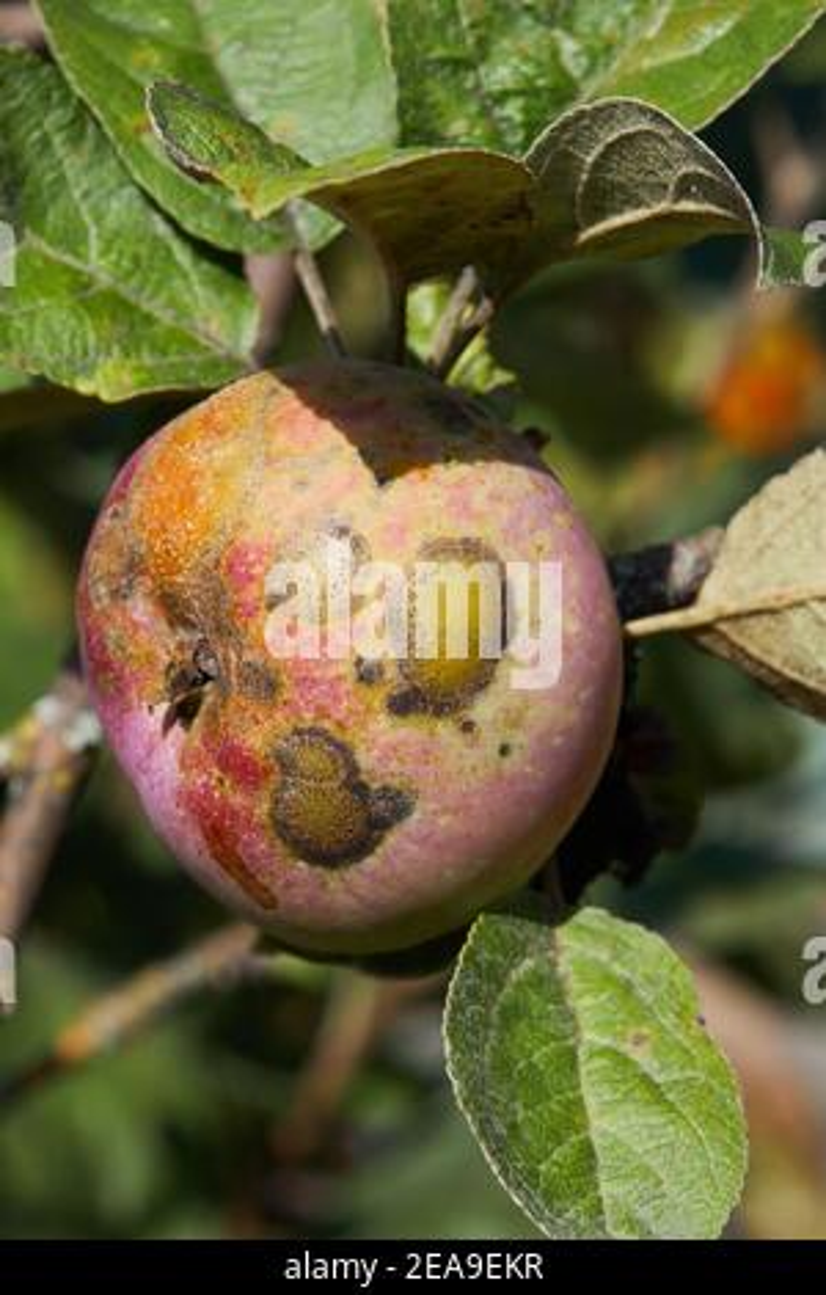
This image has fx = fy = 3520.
Set the gripper width for the diseased apple @ x=348, y=726: how wide is it? Answer: ~69 millimeters.
Give me the direct distance from the diseased apple @ x=348, y=726 to the green leaf @ x=480, y=188. Answer: ~63 millimeters.
How far back from the lens is the green leaf @ x=480, y=188? Answer: ~403 millimeters.
